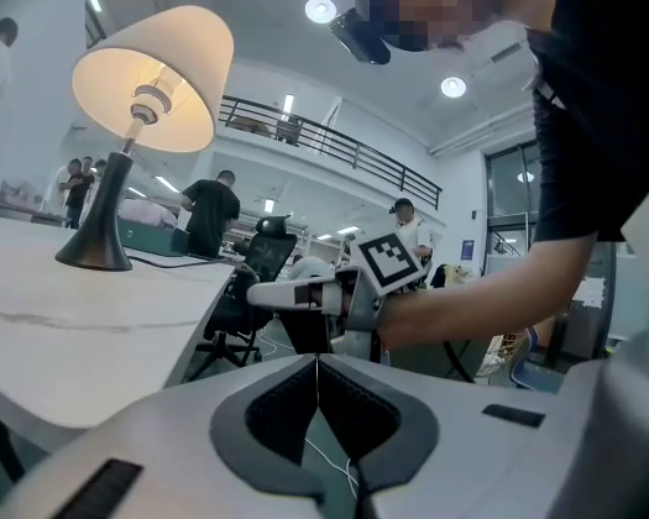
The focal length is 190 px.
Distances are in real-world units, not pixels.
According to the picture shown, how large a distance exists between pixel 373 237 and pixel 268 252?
1.168 metres

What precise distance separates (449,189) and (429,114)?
221.8 centimetres

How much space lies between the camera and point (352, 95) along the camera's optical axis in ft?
11.766

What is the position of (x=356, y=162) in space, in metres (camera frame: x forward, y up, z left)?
(3.664, 2.028, -0.681)

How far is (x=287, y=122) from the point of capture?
3.170m

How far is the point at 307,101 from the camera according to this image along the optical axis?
14.576 ft

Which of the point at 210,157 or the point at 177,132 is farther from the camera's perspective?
the point at 210,157

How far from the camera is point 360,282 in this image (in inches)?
6.86

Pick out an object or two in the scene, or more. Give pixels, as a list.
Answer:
- white marble table (31,321)
- lamp (151,80)

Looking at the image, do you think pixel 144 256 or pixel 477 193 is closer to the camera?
pixel 144 256

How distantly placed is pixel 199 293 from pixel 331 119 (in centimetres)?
526.8

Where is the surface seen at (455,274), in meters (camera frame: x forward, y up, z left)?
(3.552, -0.312, -2.784)

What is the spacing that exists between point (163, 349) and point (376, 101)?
554.4cm

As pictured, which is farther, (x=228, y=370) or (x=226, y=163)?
(x=226, y=163)

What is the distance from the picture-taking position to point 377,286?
17.2 centimetres

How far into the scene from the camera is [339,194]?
3.660 m

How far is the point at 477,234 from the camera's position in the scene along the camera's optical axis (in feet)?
11.364

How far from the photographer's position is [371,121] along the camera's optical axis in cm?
389.5
